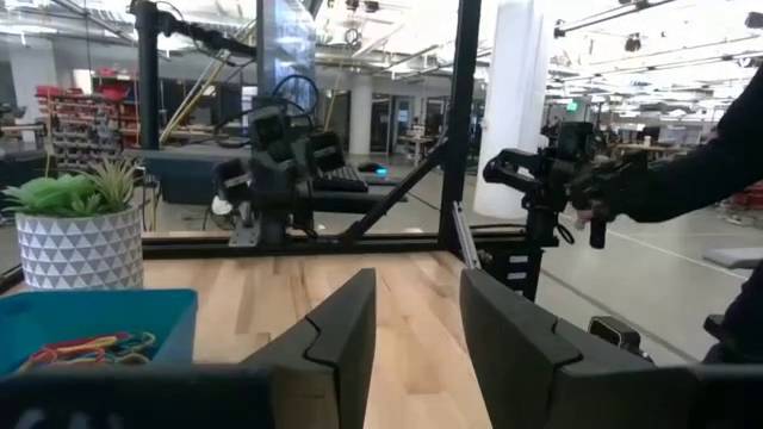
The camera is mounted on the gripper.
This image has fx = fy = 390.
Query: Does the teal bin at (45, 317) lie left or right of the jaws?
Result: Left.
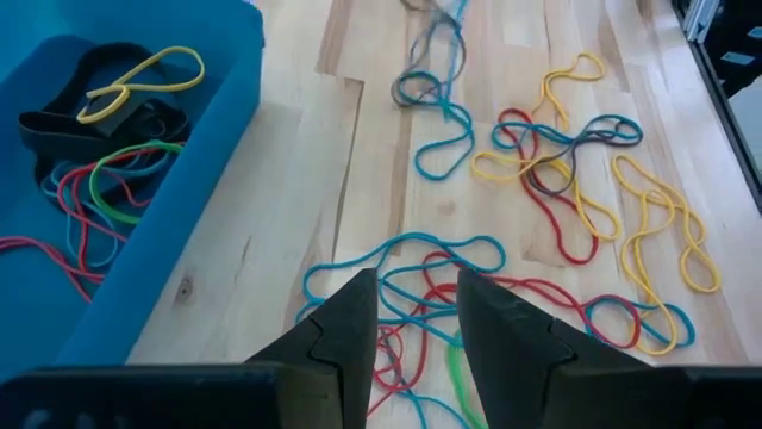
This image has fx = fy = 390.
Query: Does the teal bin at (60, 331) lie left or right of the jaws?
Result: Left.
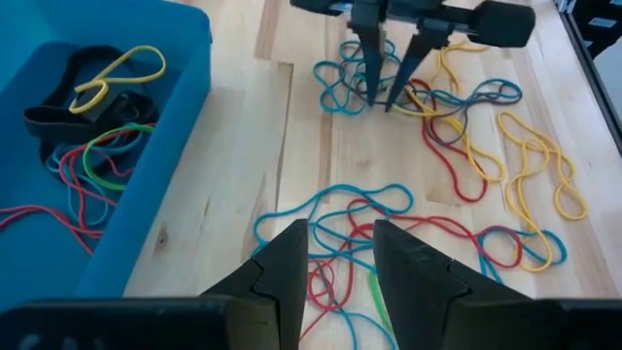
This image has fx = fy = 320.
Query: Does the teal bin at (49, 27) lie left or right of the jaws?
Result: Left.
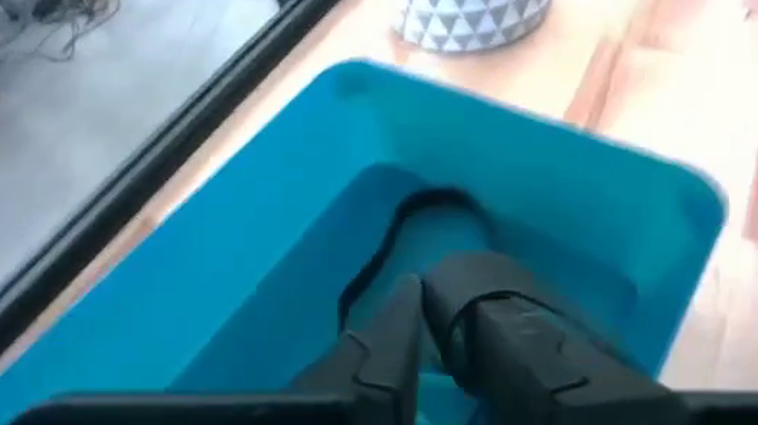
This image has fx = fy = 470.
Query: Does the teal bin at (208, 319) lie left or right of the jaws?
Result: Left.
